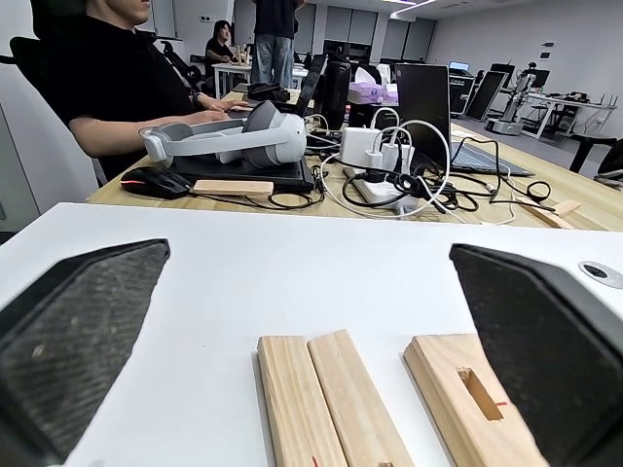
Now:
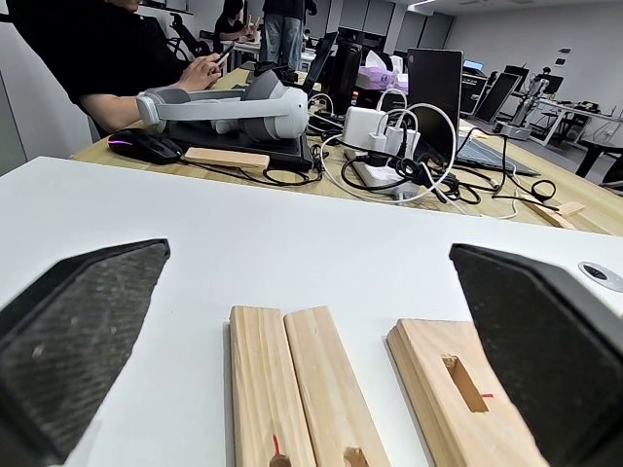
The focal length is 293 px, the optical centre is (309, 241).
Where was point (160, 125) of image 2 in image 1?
[167, 160]
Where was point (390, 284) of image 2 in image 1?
[401, 300]
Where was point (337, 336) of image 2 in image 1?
[358, 357]
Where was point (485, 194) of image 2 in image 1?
[482, 199]
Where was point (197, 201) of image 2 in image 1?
[211, 234]
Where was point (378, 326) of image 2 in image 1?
[394, 344]
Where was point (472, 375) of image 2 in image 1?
[486, 385]
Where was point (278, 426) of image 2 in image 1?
[315, 448]
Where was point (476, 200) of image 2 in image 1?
[474, 207]
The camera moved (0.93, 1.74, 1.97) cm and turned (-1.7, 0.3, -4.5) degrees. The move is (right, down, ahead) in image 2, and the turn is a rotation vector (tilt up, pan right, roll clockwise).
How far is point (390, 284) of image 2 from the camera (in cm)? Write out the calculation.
Same point in image 1: (401, 300)
Lens distortion: small
Corrected for the turn = (401, 300) rotated by (1.7, -0.3, 4.5) degrees = (394, 298)
Parallax in y = 298 − 284 = 14 px
Pixels from centre = 298 − 241 = 57 px
Depth = (focal length × move down − pixels from centre × move ahead) / parallax = (293 × 1.74 − 57 × 1.97) / 14 = (509.82 − 112.29) / 14 = 397.53 / 14 = 28.4 cm
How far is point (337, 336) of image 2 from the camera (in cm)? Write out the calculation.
Same point in image 1: (358, 357)
Lens distortion: small
Corrected for the turn = (358, 357) rotated by (1.7, -0.3, 4.5) degrees = (347, 350)
Parallax in y = 350 − 336 = 14 px
Pixels from centre = 350 − 241 = 109 px
Depth = (focal length × move down − pixels from centre × move ahead) / parallax = (293 × 1.74 − 109 × 1.97) / 14 = (509.82 − 214.73) / 14 = 295.09 / 14 = 21.1 cm
